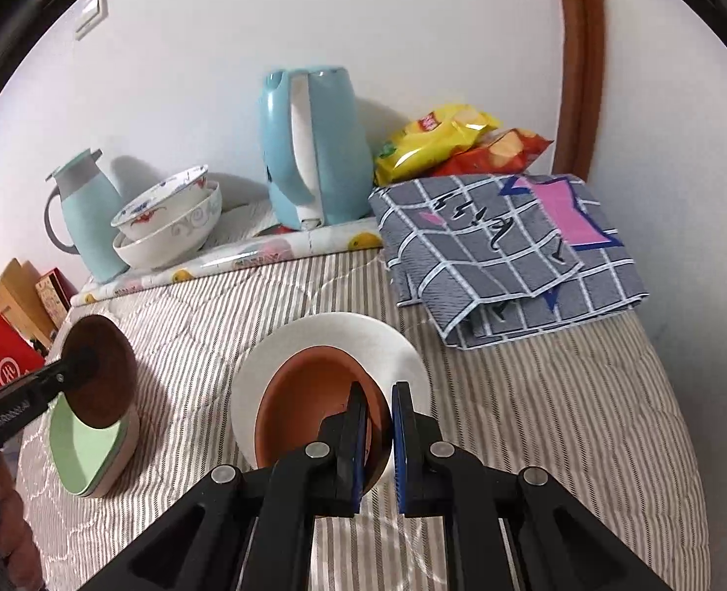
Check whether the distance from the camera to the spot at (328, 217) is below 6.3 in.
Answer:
no
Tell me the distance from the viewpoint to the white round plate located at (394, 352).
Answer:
19.0 cm
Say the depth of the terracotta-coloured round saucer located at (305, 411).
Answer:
12.3 cm
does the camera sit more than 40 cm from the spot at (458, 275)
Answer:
no
